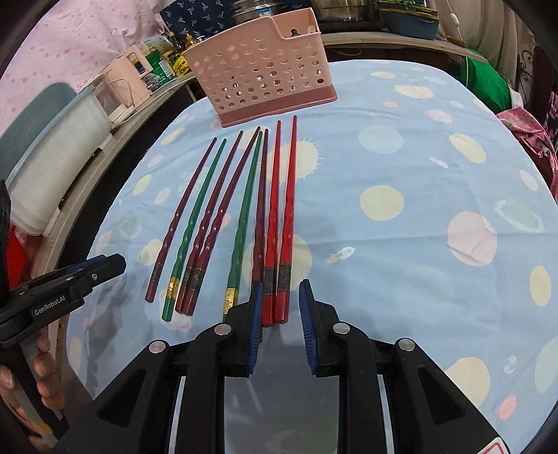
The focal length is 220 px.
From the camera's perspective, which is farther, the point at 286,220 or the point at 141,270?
the point at 141,270

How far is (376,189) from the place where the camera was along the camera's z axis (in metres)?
0.158

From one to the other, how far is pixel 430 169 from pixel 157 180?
349 mm

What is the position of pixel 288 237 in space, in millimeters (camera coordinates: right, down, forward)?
(6, 2, 160)

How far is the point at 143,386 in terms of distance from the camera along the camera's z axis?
0.044m

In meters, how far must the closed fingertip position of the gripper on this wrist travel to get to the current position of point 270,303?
0.014

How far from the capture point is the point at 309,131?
0.735 feet

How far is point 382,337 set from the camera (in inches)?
4.17

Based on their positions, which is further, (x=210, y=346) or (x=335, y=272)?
(x=335, y=272)

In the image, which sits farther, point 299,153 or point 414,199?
point 299,153

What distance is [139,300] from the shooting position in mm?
178

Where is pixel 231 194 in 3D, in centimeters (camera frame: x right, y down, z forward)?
(-4.8, -3.9, 20.7)

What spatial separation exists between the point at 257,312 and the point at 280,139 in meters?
0.201

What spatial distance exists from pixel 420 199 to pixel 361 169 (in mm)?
58

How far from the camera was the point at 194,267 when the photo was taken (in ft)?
0.569

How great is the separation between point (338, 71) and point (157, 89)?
76.5 centimetres

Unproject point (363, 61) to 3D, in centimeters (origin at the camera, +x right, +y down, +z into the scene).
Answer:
(18.4, -38.1, 33.6)

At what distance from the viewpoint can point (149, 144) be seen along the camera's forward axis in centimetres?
57.3

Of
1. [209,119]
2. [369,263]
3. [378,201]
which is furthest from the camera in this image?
[209,119]

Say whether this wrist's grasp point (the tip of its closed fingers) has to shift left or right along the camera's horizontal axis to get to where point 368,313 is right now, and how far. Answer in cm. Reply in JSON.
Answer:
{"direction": "right", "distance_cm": 5.2}

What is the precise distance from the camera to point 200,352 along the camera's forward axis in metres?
0.063

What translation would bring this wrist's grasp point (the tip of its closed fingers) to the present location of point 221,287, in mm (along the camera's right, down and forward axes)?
(-46, 4, 29)

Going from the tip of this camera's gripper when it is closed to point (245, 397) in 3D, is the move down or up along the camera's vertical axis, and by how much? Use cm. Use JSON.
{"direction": "down", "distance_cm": 6.9}

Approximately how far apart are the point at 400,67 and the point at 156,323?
56.5 cm

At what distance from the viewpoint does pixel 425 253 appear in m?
0.121

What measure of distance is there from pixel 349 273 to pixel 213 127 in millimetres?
318

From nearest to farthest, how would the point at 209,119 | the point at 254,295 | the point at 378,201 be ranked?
the point at 254,295 < the point at 378,201 < the point at 209,119
